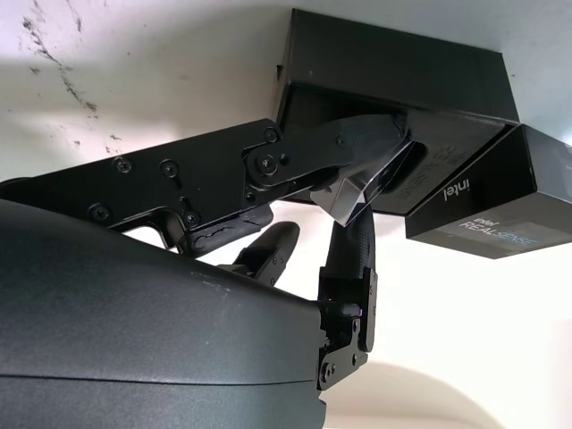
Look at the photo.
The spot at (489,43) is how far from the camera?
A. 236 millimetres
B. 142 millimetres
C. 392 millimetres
B
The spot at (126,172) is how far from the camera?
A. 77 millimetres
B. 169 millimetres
A
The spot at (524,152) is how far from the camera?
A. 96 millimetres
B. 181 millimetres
B
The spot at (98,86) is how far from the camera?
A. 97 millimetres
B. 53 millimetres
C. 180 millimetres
C
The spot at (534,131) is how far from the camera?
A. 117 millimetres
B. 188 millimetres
B
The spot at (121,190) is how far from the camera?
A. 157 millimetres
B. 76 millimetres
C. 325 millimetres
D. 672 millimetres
B
